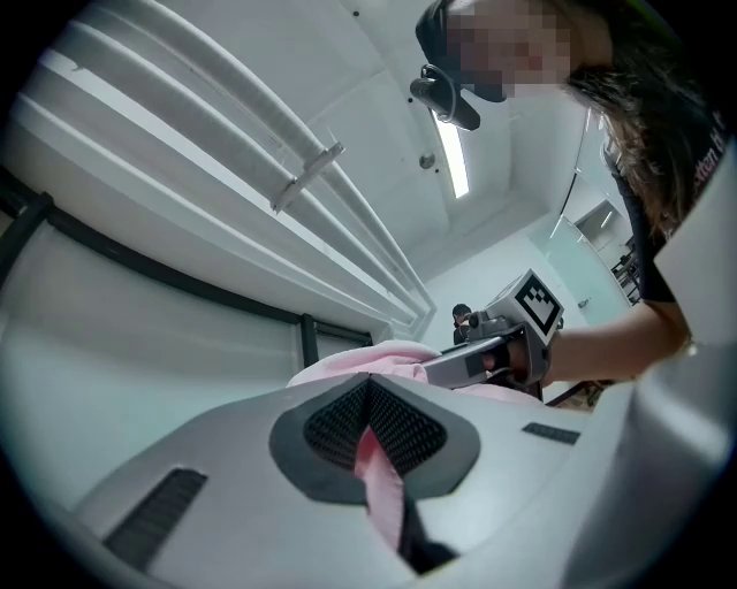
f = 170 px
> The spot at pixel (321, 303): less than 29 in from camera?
No.
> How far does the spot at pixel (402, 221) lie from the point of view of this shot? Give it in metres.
The camera is 2.792 m from the spot at pixel (402, 221).
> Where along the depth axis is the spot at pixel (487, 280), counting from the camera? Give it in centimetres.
Around 256.5 cm.
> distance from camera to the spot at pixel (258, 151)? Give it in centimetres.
It's about 51.4 cm away.
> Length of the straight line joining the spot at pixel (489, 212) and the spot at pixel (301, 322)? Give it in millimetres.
~3811 mm
